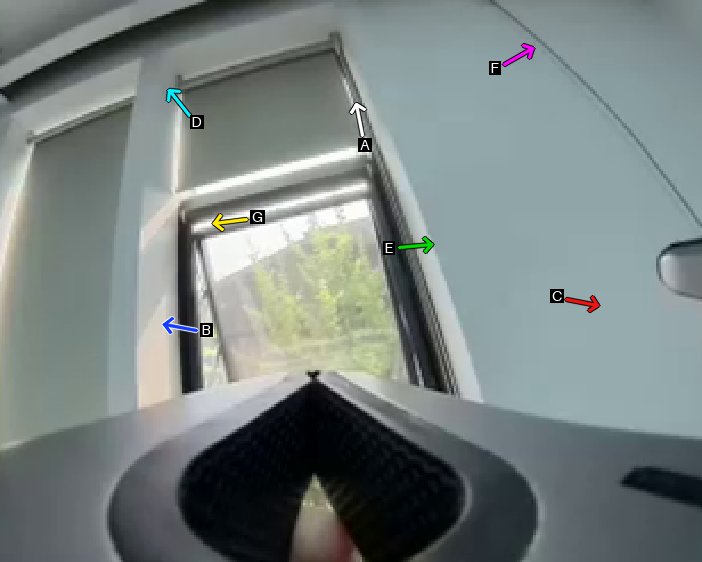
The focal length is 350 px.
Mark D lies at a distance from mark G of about 0.602 m.
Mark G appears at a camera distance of 1.182 m.
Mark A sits 1.180 m from the camera.
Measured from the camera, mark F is 0.964 m away.
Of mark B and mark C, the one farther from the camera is mark B.
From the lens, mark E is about 0.824 m away.
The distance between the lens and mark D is 1.158 m.
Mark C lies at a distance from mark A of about 0.996 m.
